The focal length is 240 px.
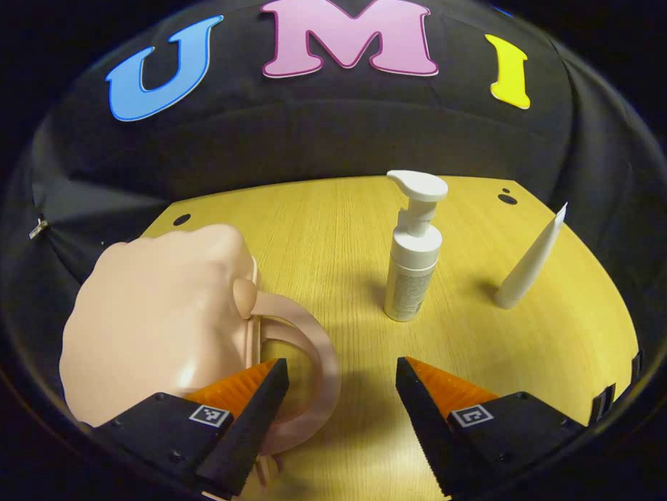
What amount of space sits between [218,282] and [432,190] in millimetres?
170

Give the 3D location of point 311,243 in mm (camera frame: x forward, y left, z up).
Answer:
(387, 37, 13)

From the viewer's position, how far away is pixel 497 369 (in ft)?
0.600

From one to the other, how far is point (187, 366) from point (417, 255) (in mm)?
190

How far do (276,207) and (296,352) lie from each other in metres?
0.356

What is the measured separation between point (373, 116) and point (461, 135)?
0.736 feet

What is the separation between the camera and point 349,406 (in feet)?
0.598

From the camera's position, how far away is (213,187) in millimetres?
548

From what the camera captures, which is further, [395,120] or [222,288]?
[395,120]

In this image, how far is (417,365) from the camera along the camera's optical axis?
12.2 centimetres

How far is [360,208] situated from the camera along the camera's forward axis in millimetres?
457

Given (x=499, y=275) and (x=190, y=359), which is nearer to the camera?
(x=190, y=359)

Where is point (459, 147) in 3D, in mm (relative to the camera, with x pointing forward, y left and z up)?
(471, -310, 298)

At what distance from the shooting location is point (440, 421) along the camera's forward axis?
0.063 metres

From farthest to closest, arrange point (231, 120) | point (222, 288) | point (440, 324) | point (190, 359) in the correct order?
point (231, 120)
point (440, 324)
point (222, 288)
point (190, 359)

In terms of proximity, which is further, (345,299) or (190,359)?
(345,299)

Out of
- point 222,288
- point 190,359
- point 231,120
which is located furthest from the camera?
point 231,120

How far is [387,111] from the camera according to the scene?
0.411 meters

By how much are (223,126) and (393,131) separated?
1.250ft

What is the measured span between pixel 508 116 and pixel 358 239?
1.820 feet

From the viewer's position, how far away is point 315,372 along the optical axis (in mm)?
211

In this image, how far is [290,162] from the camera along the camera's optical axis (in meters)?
0.511

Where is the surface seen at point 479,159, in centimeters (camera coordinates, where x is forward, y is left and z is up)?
(49.4, -38.5, 28.6)
